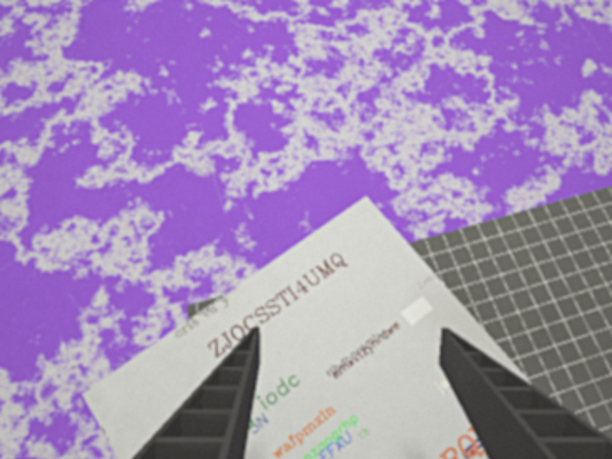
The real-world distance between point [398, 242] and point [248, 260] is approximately four inches.
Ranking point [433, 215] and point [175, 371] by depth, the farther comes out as point [433, 215].
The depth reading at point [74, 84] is thirteen inches.
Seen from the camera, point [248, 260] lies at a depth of twelve inches.
